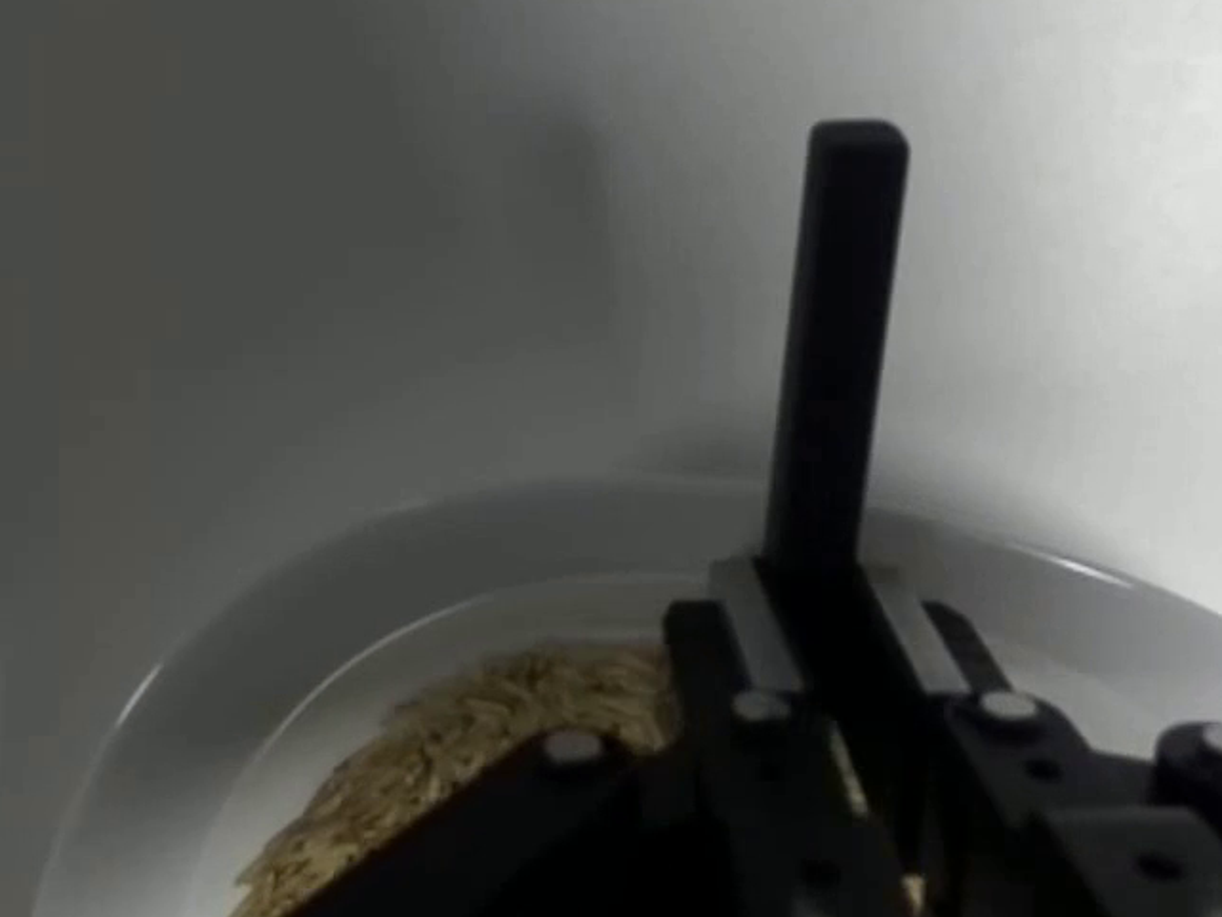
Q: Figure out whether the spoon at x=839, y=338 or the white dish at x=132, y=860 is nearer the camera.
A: The spoon is nearer.
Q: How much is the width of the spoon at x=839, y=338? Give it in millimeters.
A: About 11 millimeters across.
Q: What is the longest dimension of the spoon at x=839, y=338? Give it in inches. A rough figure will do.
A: I'd put the spoon at x=839, y=338 at 2 inches.
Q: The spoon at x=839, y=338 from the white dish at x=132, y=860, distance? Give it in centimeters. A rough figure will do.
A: Around 14 centimeters.
